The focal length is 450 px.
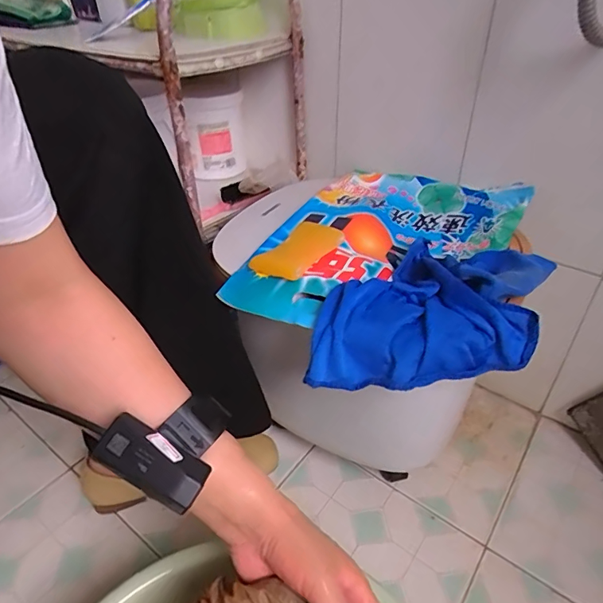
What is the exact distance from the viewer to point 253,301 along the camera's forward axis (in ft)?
1.445

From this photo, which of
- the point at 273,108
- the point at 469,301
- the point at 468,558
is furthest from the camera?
the point at 273,108

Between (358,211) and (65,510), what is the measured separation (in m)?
0.542

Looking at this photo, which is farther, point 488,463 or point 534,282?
point 488,463

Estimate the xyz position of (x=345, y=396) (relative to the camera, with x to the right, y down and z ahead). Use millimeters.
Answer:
(50, 107, 511)

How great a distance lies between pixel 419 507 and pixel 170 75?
0.604 m

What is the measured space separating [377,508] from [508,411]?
0.920ft

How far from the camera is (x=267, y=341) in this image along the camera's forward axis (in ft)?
1.700

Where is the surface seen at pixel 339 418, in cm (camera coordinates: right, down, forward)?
(4.4, 13.7, 53.1)

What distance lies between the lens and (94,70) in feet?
1.148

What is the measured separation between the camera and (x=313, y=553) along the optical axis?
0.989 feet

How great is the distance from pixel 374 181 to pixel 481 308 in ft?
0.930

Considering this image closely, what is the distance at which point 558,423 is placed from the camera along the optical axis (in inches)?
27.16

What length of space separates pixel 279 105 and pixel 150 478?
602 millimetres

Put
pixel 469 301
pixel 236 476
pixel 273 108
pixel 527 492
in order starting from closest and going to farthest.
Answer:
pixel 236 476 < pixel 469 301 < pixel 527 492 < pixel 273 108

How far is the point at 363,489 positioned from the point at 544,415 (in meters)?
0.316

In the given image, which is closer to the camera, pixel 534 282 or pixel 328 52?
pixel 534 282

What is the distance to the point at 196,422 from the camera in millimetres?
324

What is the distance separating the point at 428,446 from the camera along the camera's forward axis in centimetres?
51.2

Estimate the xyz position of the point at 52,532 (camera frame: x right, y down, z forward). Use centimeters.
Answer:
(-31.4, 29.1, 57.1)

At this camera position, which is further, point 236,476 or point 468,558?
point 468,558

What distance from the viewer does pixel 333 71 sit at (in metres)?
0.655

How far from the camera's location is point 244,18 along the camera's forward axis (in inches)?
24.33
